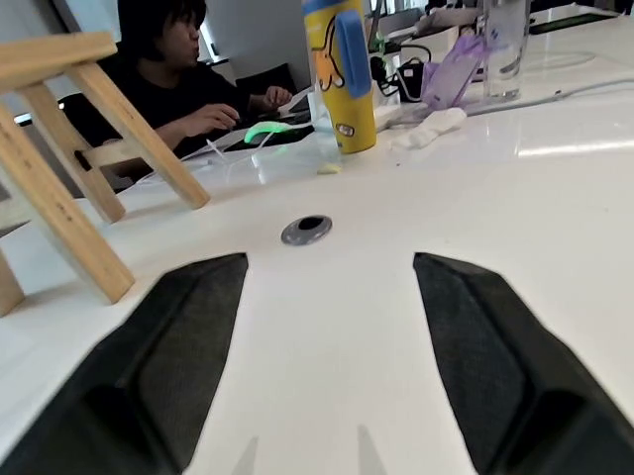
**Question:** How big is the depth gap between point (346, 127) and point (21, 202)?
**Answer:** About 23.5cm

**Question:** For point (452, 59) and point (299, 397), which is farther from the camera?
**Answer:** Point (452, 59)

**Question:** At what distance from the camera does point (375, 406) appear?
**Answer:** About 16.0cm

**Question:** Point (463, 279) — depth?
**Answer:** About 7.0cm

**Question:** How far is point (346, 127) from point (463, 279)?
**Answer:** About 47.4cm

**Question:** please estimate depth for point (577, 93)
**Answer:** About 45.9cm

